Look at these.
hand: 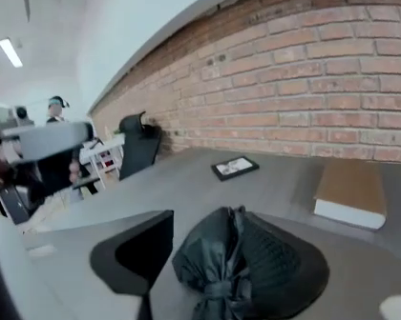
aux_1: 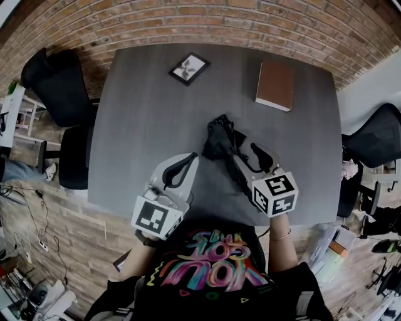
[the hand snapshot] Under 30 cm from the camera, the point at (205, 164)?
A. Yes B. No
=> B
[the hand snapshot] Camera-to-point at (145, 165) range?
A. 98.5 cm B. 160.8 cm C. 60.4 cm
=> A
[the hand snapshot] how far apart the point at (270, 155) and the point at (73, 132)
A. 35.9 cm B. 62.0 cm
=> B
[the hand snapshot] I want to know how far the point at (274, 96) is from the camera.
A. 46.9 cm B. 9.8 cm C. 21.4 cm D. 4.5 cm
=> A
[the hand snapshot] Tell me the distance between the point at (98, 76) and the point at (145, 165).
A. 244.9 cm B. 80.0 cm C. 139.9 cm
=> C
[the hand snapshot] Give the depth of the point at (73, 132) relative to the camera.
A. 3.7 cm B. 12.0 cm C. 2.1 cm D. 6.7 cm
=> B
